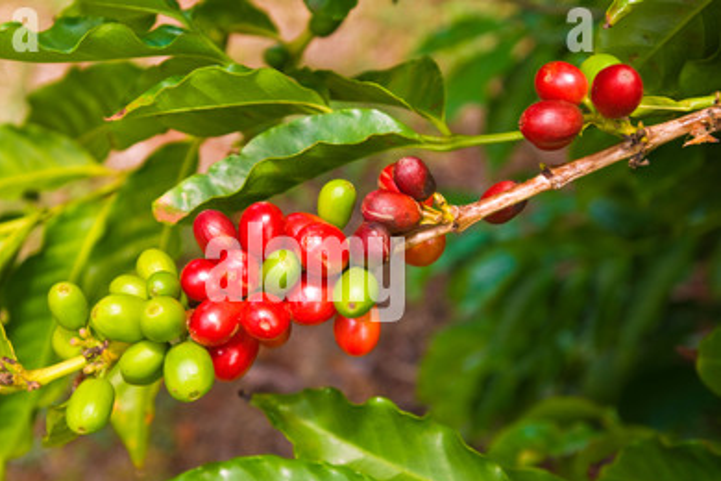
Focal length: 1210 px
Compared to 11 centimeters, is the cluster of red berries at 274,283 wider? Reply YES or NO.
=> NO
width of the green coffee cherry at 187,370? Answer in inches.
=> About 0.5 inches.
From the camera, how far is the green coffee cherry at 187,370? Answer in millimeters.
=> Somewhere near 293 millimeters.
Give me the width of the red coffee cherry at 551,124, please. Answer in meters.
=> It measures about 0.012 meters.
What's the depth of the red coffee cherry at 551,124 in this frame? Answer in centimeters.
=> I'd say 29.4 centimeters.
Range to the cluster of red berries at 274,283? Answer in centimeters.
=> Its depth is about 29.8 centimeters.
